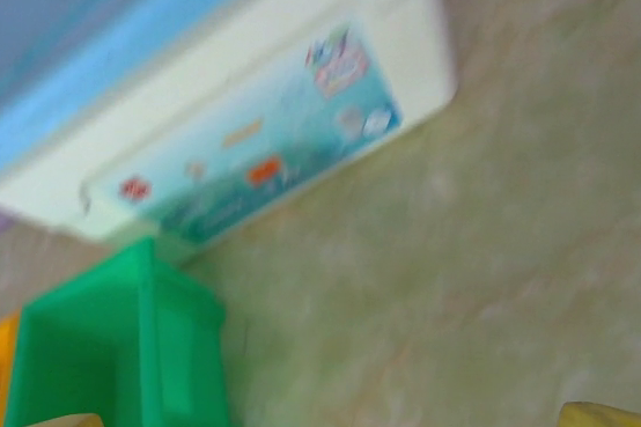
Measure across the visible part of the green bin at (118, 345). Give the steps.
Physical span ≈ 13.4 cm
Edge pixels: (10, 386), (223, 384)
Span in pixels = √((223 - 10)² + (386 - 384)²) = 213 px
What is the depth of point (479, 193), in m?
0.283
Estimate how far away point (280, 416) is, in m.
0.282
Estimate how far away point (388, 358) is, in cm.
26.6
